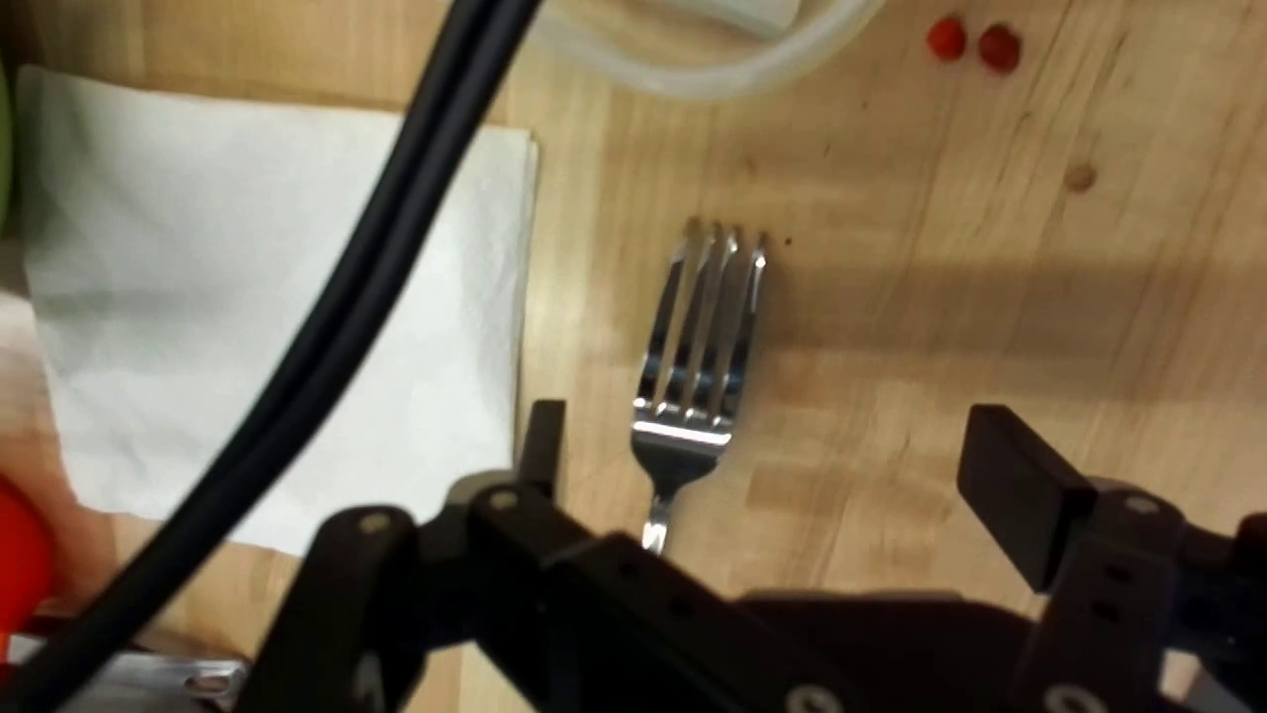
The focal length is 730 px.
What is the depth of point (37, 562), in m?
0.261
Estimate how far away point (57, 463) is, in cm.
25.8
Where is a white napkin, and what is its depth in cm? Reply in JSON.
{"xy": [195, 194], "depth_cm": 20.9}
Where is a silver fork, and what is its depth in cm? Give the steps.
Position in the image: (693, 387)
Opposite edges: (641, 378), (738, 401)
Span in the image = sqrt((738 - 641)**2 + (401 - 378)**2) = 100 px
Real span ~ 2.6 cm
Distance = focal length * real span / span in the image = 730 * 2.6 / 100 = 19.0 cm
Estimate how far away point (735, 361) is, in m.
0.186
